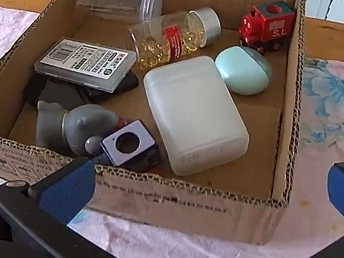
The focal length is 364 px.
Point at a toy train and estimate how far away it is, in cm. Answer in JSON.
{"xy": [268, 27], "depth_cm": 36.3}
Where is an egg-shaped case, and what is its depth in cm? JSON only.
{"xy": [243, 70], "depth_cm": 33.7}
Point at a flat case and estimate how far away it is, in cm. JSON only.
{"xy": [85, 58], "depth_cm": 33.2}
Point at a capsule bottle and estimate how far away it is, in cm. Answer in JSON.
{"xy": [174, 37], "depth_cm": 34.6}
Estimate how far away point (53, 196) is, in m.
0.097
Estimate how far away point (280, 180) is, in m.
0.233
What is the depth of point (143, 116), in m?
0.320
